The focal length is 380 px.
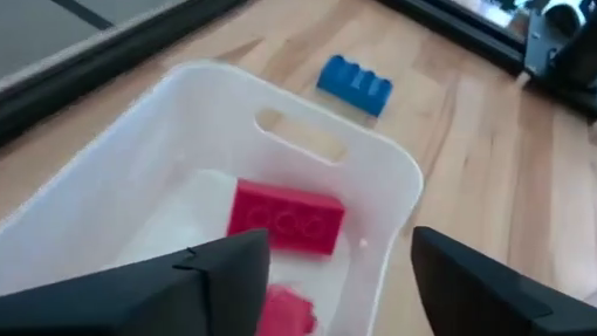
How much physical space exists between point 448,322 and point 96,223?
0.531ft

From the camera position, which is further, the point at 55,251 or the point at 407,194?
the point at 407,194

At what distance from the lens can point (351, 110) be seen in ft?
1.142

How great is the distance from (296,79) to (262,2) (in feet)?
0.409

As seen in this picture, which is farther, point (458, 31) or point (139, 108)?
point (458, 31)

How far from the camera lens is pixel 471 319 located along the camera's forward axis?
7.1 centimetres

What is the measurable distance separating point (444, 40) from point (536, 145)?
0.590 feet

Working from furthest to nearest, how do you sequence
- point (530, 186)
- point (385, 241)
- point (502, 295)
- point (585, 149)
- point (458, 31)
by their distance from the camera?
point (458, 31), point (585, 149), point (530, 186), point (385, 241), point (502, 295)

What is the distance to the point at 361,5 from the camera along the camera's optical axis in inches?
18.96

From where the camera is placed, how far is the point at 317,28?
41.8 centimetres

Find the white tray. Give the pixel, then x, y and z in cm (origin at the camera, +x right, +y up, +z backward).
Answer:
(397, 176), at (5.4, -0.5, -20.5)

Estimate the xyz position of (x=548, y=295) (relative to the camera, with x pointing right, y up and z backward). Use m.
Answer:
(0.043, -0.022, -0.063)

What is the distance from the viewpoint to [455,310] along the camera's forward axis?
0.254ft

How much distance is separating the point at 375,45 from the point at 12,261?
1.281 ft

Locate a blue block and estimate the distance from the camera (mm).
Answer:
(356, 86), 345 mm

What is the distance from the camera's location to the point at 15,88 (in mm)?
254

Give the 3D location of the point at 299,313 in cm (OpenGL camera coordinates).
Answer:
(0.0, -7.1, -18.4)

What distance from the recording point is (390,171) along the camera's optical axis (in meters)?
0.207

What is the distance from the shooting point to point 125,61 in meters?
0.304
